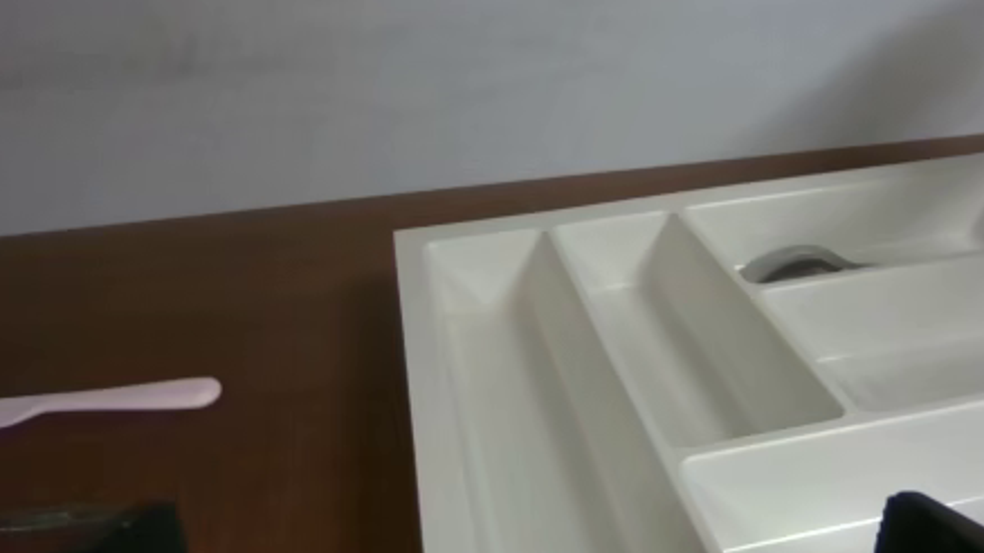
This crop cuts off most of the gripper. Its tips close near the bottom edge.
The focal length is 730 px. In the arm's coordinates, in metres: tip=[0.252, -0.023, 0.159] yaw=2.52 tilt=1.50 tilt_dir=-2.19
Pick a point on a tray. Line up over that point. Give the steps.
Tray: pixel (681, 419)
Where the gripper would land: below the picture
Error right in the picture ~ 0.066 m
Error up in the picture ~ 0.212 m
Picture right, in the arm's axes = (cos(yaw), sin(yaw)) = (cos(2.52), sin(2.52)) = (-0.813, 0.582)
Picture up, in the arm's axes = (-sin(yaw), cos(yaw)) = (-0.582, -0.813)
Move = error right * picture right + error up * picture up = 0.066 * (-0.813, 0.582) + 0.212 * (-0.582, -0.813) = (-0.177, -0.134) m
Target = tip + move = (0.252, -0.023) + (-0.177, -0.134) = (0.075, -0.157) m
Length of the move = sqrt((-0.177)**2 + (-0.134)**2) = 0.222 m
Lined up already (within 0.02 m)? 0.222 >= 0.02, so no
